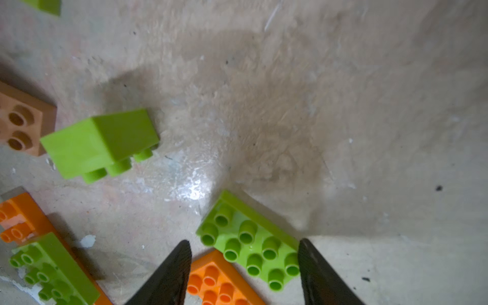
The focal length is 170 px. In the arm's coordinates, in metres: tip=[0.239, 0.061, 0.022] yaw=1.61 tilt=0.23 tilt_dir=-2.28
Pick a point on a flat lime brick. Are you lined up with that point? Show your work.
Flat lime brick: pixel (248, 243)
Where the gripper would land: (244, 247)
Offset right in the picture ~ 0.002 m
Offset up in the picture ~ 0.005 m
Picture right, in the arm's axes = (cos(yaw), sin(yaw)) = (cos(1.61), sin(1.61)) = (-0.039, 0.999)
Picture up, in the arm's axes = (-sin(yaw), cos(yaw)) = (-0.999, -0.039)
Move = offset right * picture right + offset up * picture up = 0.002 * (-0.039, 0.999) + 0.005 * (-0.999, -0.039) = (-0.005, 0.002) m
New position = tip + move = (0.239, 0.061) + (-0.005, 0.002) = (0.234, 0.063) m
Length of the move = sqrt((-0.005)**2 + 0.002**2) = 0.005 m
Lined up (within 0.02 m)? 0.005 < 0.02, so yes
